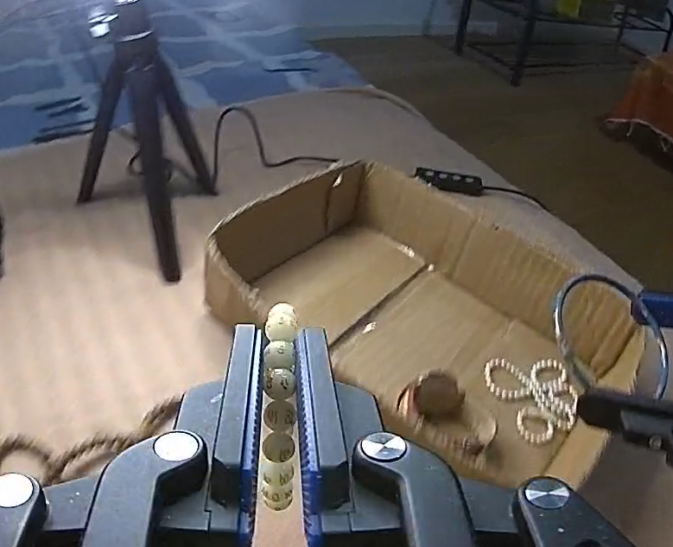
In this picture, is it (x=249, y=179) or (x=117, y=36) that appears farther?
(x=249, y=179)

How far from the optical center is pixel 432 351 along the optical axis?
1.166 feet

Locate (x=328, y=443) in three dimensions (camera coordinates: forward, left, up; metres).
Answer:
(0.084, 0.001, -0.028)

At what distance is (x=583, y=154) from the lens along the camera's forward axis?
142.2 cm

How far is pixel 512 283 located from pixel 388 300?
94 mm

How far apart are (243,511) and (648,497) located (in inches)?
12.89

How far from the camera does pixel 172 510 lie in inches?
2.74

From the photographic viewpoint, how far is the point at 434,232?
407mm

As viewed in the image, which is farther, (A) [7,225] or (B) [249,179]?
(B) [249,179]

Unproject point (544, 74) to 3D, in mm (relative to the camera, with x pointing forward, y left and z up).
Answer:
(1913, -854, 763)

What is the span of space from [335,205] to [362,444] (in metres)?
0.345

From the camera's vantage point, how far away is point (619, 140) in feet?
5.113

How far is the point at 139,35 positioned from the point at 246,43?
1.842ft

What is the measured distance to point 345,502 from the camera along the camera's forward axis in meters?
0.076

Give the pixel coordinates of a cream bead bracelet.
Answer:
(278, 405)

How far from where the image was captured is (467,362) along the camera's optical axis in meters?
0.352

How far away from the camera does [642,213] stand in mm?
1219

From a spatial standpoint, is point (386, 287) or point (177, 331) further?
point (386, 287)
